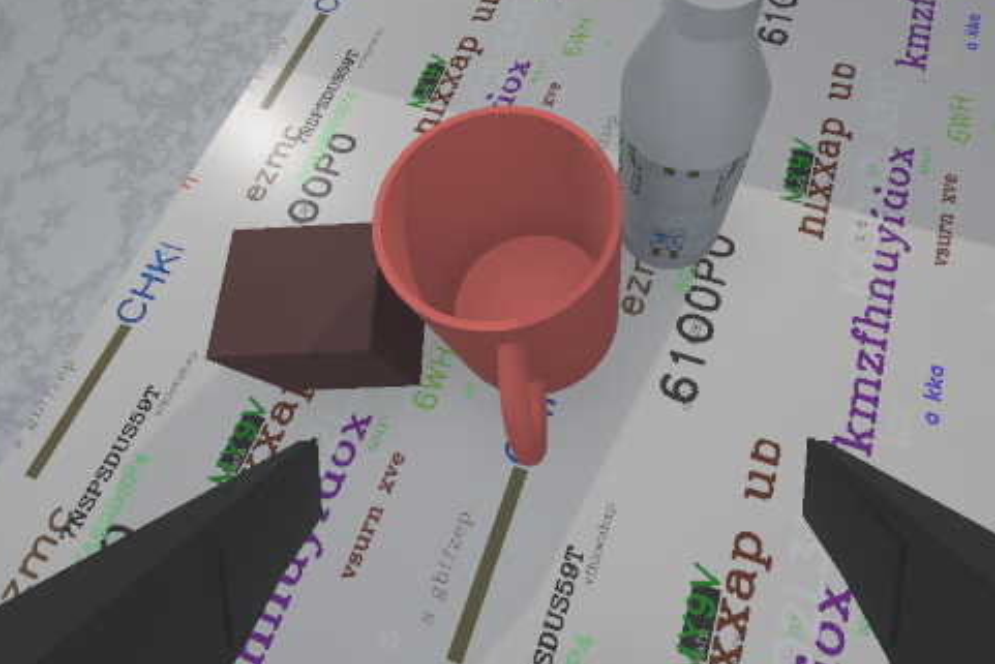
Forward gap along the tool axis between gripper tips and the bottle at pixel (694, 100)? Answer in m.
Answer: 0.08 metres
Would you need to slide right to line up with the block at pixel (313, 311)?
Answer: no
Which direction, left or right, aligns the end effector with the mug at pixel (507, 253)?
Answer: left
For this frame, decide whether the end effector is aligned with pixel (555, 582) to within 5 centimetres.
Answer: no
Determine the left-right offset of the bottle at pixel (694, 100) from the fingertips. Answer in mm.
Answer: 43 millimetres right
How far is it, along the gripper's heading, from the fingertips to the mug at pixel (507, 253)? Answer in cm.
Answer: 20 centimetres
